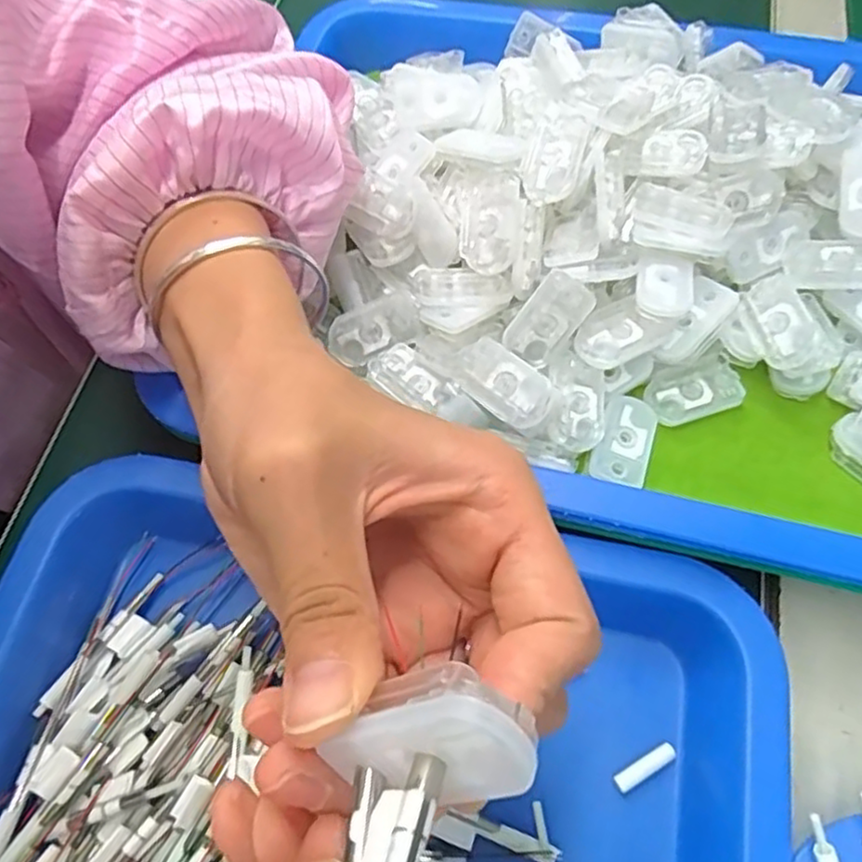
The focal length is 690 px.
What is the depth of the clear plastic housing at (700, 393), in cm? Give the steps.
Endpoints: (648, 405), (739, 375)
Real size: about 3.8 cm
Size in the image = sqrt((739 - 648)^2 + (405 - 375)^2) = 96 px
Depth = focal length * real size / size in the image = 690 * 3.8 / 96 = 27.3 cm
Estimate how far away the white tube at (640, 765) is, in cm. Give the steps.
Endpoints: (616, 788), (674, 747)
Real size: about 2.3 cm
Size in the image = sqrt((674 - 616)^2 + (788 - 747)^2) = 71 px
Depth = focal length * real size / size in the image = 690 * 2.3 / 71 = 22.4 cm
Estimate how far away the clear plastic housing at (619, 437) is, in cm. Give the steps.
Endpoints: (634, 397), (613, 482)
Real size: about 3.3 cm
Size in the image = sqrt((634 - 613)^2 + (482 - 397)^2) = 88 px
Depth = focal length * real size / size in the image = 690 * 3.3 / 88 = 25.9 cm
